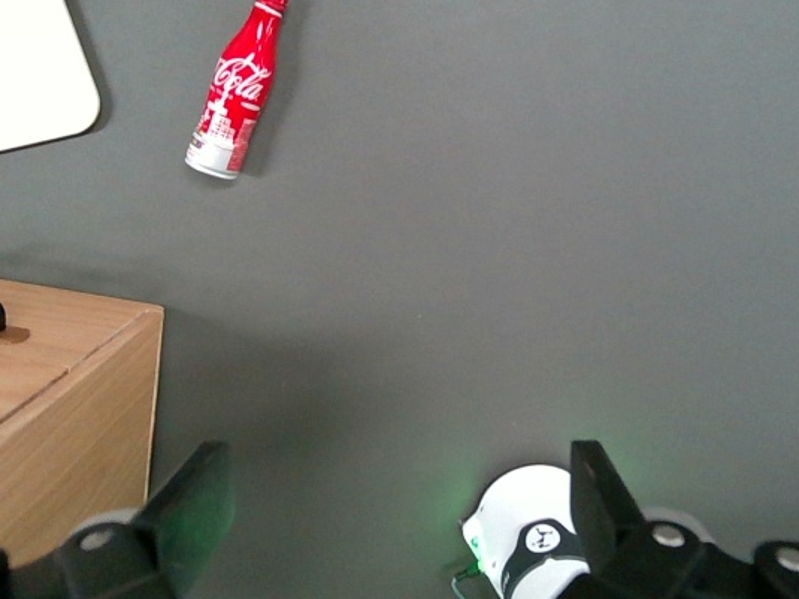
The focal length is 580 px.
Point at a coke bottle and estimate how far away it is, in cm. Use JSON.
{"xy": [239, 88], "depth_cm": 54.7}
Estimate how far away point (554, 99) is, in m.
0.614
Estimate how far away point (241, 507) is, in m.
0.716
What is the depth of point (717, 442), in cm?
73.6
